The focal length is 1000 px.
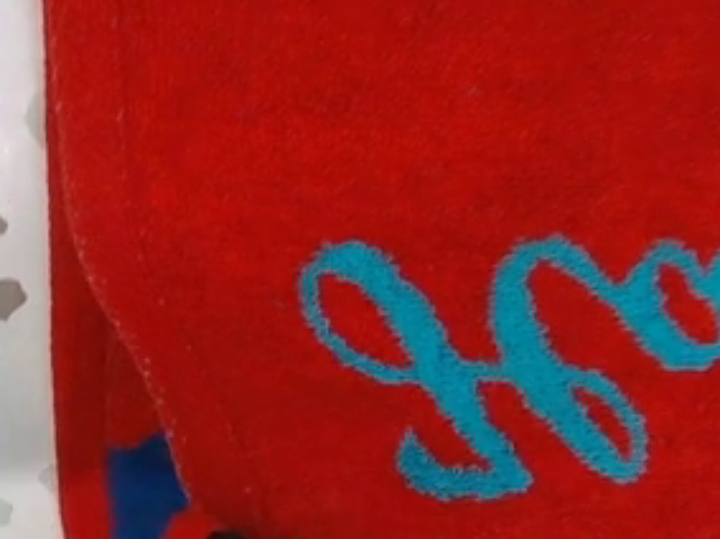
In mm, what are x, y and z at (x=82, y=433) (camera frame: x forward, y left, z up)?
(168, 48, -28)

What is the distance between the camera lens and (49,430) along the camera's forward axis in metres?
0.171

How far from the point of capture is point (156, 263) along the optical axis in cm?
15.8

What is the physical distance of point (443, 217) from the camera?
165 mm

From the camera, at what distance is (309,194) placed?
0.524 feet

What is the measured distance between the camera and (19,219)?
0.156 m

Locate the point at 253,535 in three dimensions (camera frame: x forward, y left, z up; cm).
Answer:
(17.7, 2.0, -4.9)

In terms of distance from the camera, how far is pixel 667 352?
18.1 cm

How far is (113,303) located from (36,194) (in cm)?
2.1

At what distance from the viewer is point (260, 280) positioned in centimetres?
16.2

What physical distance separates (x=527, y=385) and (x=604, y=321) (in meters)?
0.017

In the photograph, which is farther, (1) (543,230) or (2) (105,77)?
(1) (543,230)

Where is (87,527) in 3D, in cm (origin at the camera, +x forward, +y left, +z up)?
(17.5, 5.0, -4.7)

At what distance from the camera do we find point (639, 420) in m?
0.184

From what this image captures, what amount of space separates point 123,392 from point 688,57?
107 millimetres

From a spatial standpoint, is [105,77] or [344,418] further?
[344,418]

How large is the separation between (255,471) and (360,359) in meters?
0.027

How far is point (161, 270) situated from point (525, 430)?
0.072 meters

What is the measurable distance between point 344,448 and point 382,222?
41mm

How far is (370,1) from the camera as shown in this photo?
0.500 ft
